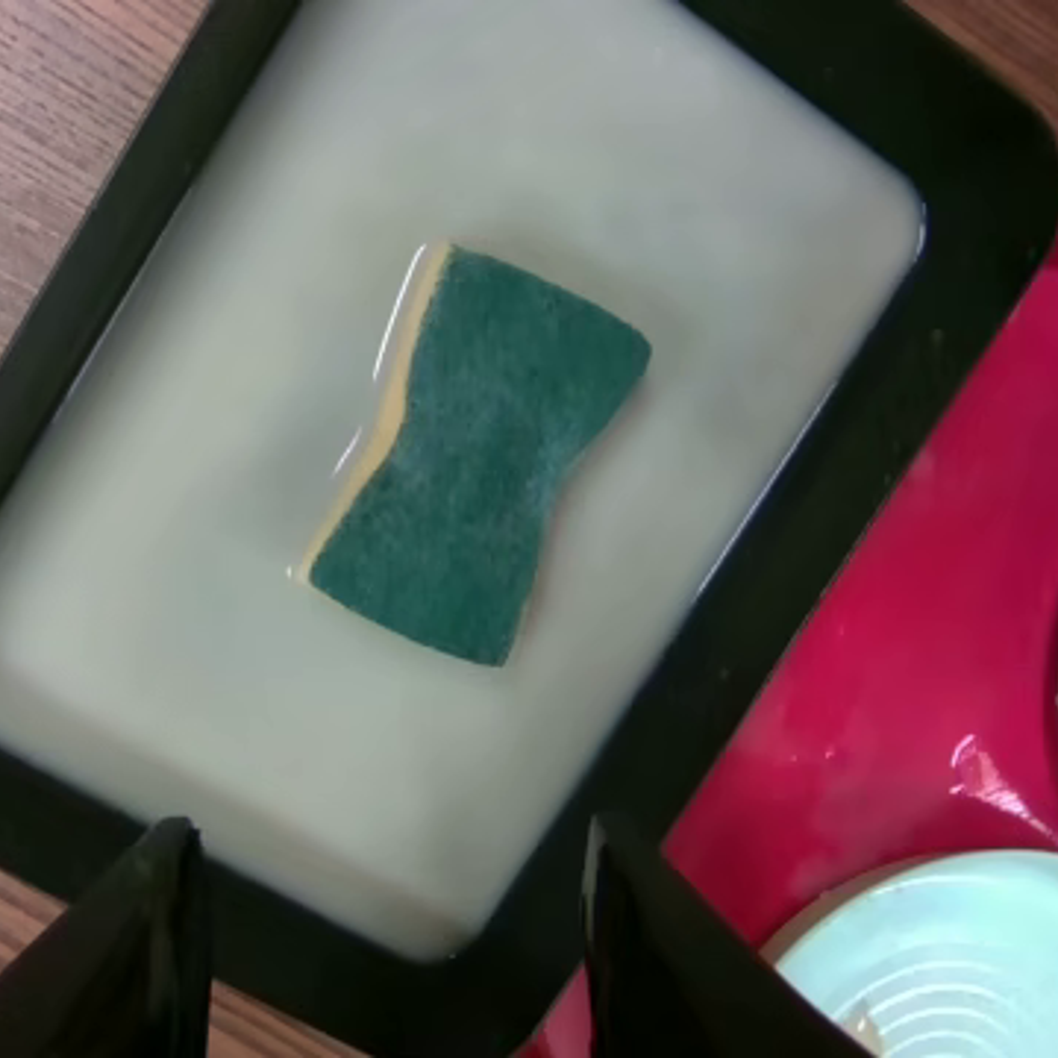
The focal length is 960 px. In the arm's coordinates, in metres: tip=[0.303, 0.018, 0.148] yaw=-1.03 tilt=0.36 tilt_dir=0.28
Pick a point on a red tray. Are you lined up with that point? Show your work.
Red tray: pixel (897, 762)
Going straight down, the gripper lands at: (338, 613)
Offset right in the picture ≈ 0.163 m
Offset up in the picture ≈ -0.050 m
Picture right, in the arm's axes = (cos(yaw), sin(yaw)) = (cos(-1.03), sin(-1.03)) = (0.515, -0.857)
Picture up, in the arm's axes = (-sin(yaw), cos(yaw)) = (0.857, 0.515)
Move = offset right * picture right + offset up * picture up = 0.163 * (0.515, -0.857) + (-0.050) * (0.857, 0.515) = (0.041, -0.165) m
New position = tip + move = (0.303, 0.018) + (0.041, -0.165) = (0.344, -0.147) m
Length of the move = sqrt(0.041^2 + (-0.165)^2) = 0.170 m
Lined up (within 0.02 m)? 0.170 >= 0.02, so no
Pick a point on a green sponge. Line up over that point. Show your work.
Green sponge: pixel (518, 362)
Going straight down, the gripper lands at: (338, 613)
Offset right in the picture ≈ 0.041 m
Offset up in the picture ≈ 0.058 m
Picture right, in the arm's axes = (cos(yaw), sin(yaw)) = (cos(-1.03), sin(-1.03)) = (0.515, -0.857)
Picture up, in the arm's axes = (-sin(yaw), cos(yaw)) = (0.857, 0.515)
Move = offset right * picture right + offset up * picture up = 0.041 * (0.515, -0.857) + 0.058 * (0.857, 0.515) = (0.071, -0.005) m
New position = tip + move = (0.303, 0.018) + (0.071, -0.005) = (0.374, 0.013) m
Length of the move = sqrt(0.071^2 + (-0.005)^2) = 0.071 m
Lined up before the move (within 0.02 m)? 0.071 >= 0.02, so no
